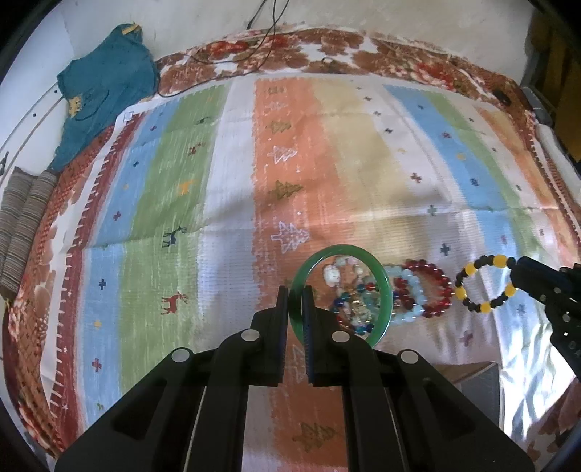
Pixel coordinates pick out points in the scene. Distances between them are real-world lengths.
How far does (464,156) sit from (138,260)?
1.871ft

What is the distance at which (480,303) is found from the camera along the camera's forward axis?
19.7cm

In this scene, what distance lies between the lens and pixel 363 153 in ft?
1.01

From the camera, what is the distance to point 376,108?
36.9 cm

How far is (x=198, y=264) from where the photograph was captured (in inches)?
9.19

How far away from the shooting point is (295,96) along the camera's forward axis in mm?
382

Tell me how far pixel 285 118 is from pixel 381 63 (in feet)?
1.48

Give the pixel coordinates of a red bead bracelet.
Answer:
[436, 287]

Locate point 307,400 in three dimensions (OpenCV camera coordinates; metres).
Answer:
(0.012, 0.151, 0.170)

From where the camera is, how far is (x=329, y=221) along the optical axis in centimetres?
25.9

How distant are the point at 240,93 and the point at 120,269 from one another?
0.41 meters

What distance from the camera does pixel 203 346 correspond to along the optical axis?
0.19m

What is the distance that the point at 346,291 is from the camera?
223 millimetres

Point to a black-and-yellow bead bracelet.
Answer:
(487, 283)

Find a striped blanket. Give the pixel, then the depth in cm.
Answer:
(232,218), 26.0 cm

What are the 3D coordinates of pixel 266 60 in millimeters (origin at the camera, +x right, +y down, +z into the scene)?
(-77, -500, 474)

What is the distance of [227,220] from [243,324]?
123 mm

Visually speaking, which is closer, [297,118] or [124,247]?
[124,247]

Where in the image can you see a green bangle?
(385, 291)

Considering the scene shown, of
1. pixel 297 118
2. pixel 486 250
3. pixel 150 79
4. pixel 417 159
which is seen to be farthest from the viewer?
pixel 150 79

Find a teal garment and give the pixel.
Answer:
(105, 84)

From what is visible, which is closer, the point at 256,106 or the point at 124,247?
the point at 124,247
